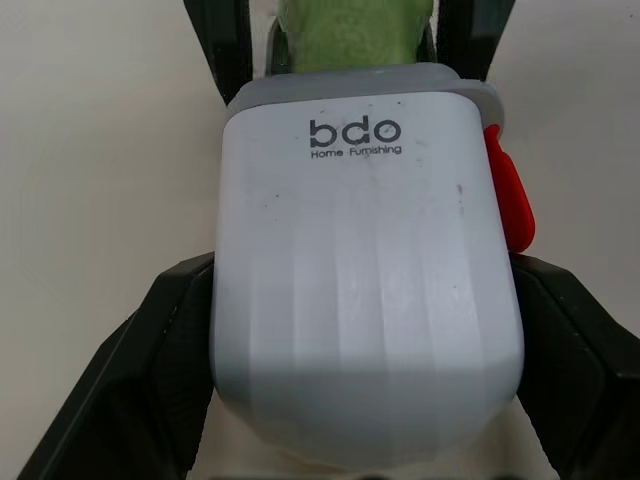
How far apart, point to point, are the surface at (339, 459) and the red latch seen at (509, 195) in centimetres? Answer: About 6.7 cm.
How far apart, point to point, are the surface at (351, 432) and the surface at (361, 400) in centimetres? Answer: About 0.7 cm.
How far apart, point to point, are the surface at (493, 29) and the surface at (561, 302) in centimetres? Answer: About 6.9 cm.
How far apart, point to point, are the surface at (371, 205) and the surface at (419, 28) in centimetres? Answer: About 6.0 cm.
